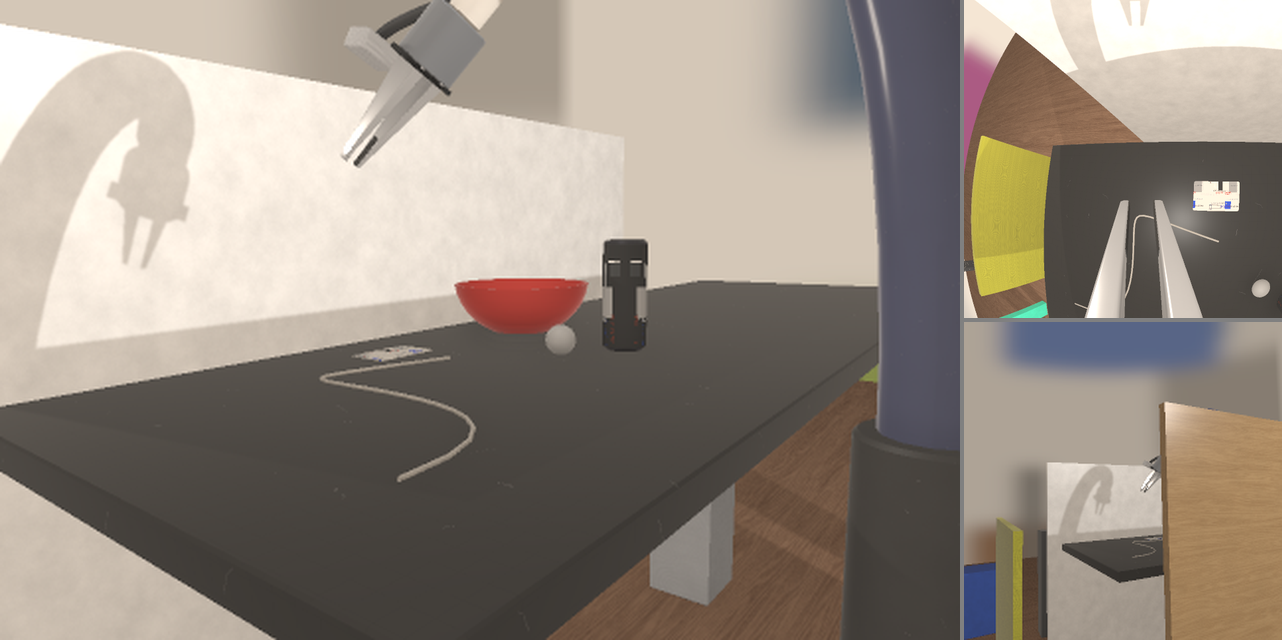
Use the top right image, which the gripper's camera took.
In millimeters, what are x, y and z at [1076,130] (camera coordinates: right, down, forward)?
(-437, -266, 1639)

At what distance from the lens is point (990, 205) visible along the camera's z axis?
507mm

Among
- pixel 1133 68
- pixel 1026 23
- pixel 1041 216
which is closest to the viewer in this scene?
pixel 1026 23

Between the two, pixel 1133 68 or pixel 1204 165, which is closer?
pixel 1204 165

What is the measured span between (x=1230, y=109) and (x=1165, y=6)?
1.634 ft

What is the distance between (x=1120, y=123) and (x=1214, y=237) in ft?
4.13

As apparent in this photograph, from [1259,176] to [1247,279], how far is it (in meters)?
0.20

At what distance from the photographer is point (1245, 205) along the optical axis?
0.861 ft

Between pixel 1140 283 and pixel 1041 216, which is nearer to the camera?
pixel 1140 283

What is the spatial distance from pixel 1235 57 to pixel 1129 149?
0.36 m

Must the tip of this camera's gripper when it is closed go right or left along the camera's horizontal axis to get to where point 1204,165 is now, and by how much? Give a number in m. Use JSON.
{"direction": "right", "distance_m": 0.138}

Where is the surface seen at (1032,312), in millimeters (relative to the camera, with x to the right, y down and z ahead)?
(-988, 1550, 1226)

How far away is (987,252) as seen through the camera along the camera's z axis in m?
0.46

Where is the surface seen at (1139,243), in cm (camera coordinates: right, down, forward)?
(3.1, 16.7, 33.1)

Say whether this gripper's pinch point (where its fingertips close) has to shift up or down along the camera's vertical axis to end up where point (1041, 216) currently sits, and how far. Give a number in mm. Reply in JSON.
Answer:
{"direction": "down", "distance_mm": 221}

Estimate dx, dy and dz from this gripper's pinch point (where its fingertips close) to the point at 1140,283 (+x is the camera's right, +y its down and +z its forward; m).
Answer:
(0.018, 0.227, 0.194)

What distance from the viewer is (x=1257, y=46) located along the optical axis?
281 mm

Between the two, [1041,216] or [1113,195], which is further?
[1041,216]

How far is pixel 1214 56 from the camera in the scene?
36.4 centimetres

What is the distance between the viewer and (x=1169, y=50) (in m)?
0.38

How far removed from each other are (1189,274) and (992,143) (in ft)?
2.25

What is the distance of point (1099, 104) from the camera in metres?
1.58

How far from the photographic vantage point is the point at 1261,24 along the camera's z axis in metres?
0.22

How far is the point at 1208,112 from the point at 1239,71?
11.58 inches

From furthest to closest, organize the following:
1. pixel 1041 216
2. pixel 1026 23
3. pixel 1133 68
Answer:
pixel 1041 216
pixel 1133 68
pixel 1026 23

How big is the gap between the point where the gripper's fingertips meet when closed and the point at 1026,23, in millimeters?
473

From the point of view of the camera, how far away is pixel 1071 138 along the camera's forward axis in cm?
164.1
